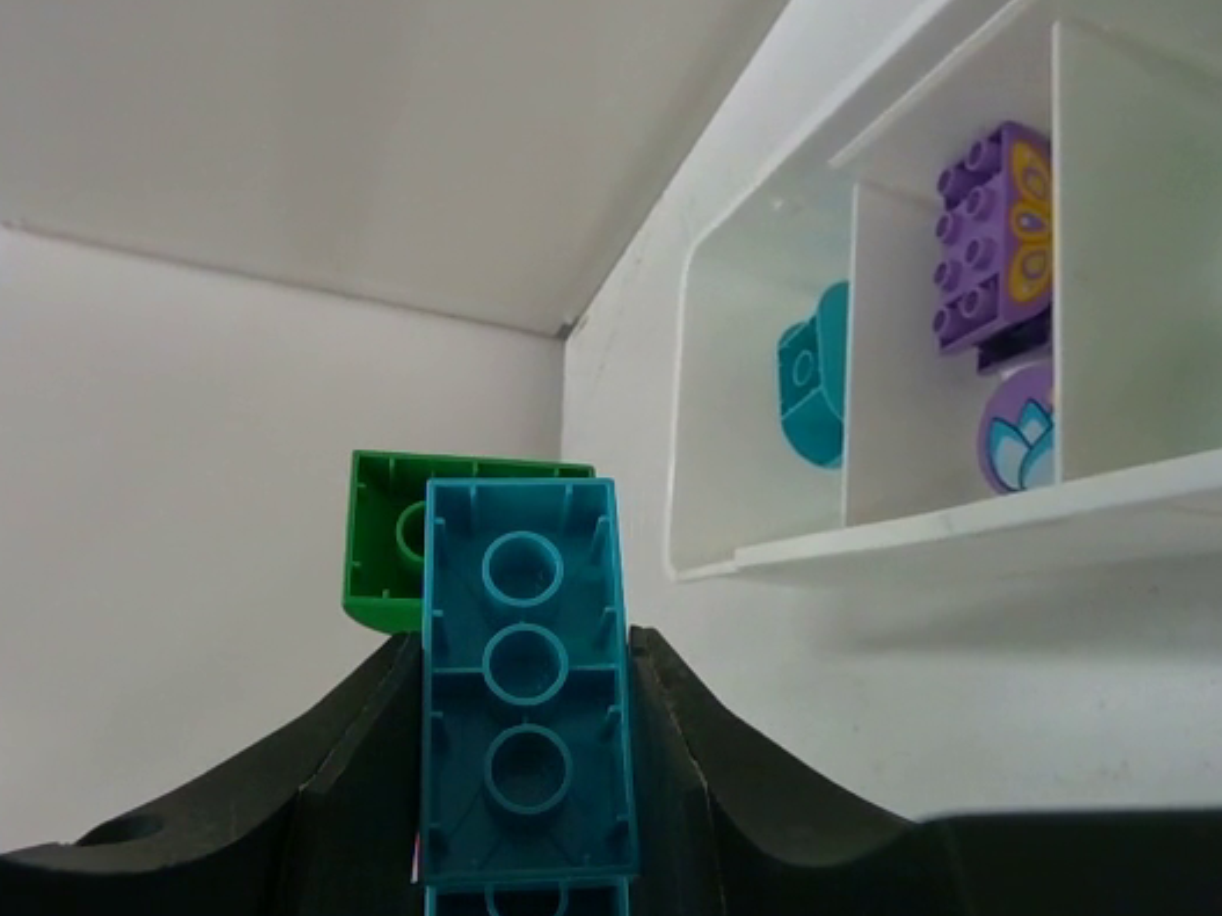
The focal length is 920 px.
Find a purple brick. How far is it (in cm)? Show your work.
Pixel: (993, 228)
Opposite edges: (992, 133), (992, 337)
Apparent size = 337 - 133 = 204 px
Physical size ≈ 6.2 cm
Depth = focal length · physical size / apparent size = 920 · 6.2 / 204 = 28.0 cm
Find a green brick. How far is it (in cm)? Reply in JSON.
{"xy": [381, 564], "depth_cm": 16.9}
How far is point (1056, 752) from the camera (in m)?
0.282
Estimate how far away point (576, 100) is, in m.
0.647
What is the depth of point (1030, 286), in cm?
26.1
